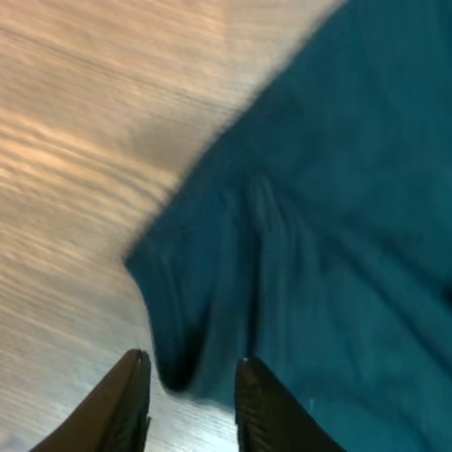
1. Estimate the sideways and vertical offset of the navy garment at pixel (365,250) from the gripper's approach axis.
Move 86 mm to the right and 28 mm down.
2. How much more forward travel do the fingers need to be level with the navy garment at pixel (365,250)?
I'd say 107 mm.
